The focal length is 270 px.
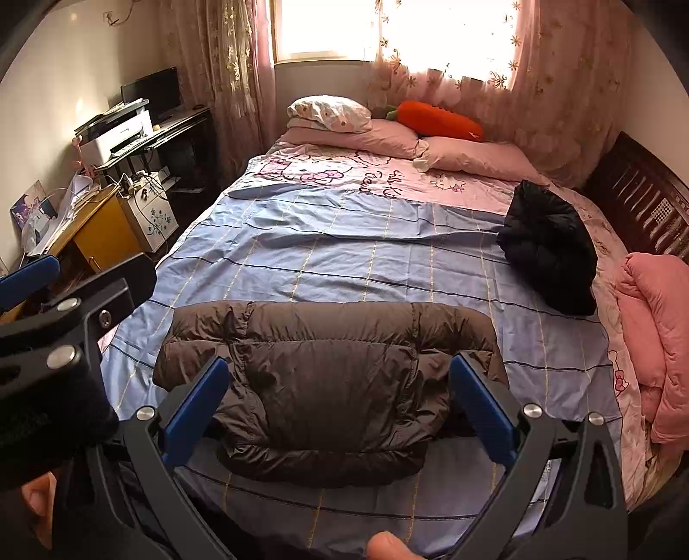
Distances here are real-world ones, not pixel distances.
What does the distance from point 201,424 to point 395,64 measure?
5.134 feet

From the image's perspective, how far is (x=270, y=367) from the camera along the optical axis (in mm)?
341

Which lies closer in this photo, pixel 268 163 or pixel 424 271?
pixel 424 271

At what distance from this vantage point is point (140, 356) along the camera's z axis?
44.4cm

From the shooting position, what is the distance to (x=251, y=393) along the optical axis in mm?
330

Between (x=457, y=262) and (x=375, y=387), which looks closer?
(x=375, y=387)

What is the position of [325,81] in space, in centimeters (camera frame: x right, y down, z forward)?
(-9.1, -114.4, 120.9)

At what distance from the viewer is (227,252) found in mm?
658

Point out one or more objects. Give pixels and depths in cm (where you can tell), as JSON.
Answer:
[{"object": "blue checked sheet", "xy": [344, 266], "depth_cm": 63.7}, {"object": "pink quilt", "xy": [659, 344]}]

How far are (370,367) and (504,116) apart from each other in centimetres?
154.5

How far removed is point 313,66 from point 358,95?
329 millimetres

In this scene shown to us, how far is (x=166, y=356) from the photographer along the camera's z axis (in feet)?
1.131

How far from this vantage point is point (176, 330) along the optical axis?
15.18 inches

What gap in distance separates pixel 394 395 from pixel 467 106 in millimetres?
1504

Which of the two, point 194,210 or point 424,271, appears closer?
point 424,271

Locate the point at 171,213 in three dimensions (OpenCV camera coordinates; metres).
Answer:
(-1.074, -0.414, 1.375)

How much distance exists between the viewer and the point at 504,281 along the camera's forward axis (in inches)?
24.42

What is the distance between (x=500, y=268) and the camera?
2.137 feet
